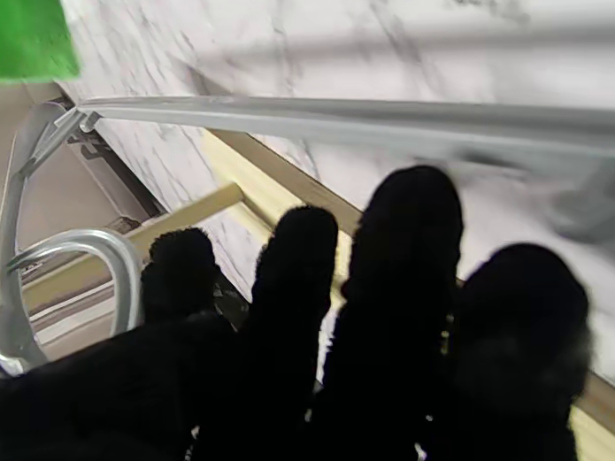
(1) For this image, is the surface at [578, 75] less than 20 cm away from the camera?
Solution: yes
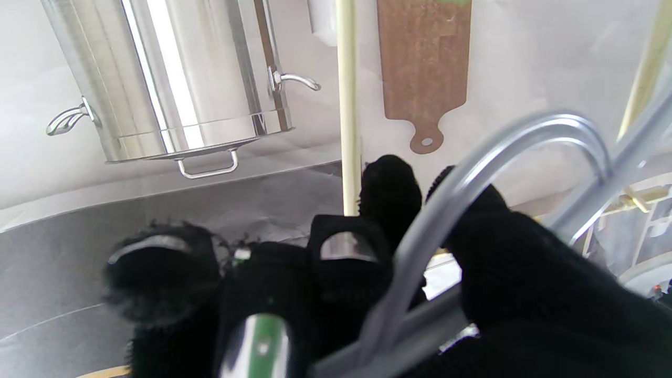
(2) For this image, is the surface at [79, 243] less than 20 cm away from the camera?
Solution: no
